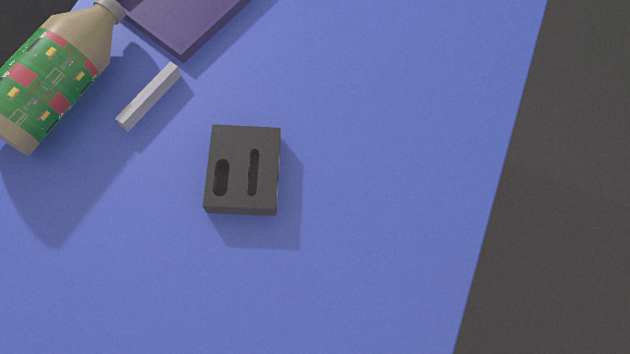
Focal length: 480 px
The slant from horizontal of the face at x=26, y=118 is 56°.
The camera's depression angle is 70°.
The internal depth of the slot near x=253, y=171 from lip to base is 0.009 meters.
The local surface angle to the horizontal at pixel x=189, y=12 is 0°.
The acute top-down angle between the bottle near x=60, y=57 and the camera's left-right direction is 60°.
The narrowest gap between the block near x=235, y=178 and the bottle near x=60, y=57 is 0.130 meters.
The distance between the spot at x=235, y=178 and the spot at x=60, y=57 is 0.200 meters.
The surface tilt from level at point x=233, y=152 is 0°.
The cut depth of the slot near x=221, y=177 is 0.015 meters.
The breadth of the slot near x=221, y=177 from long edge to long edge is 0.014 meters.
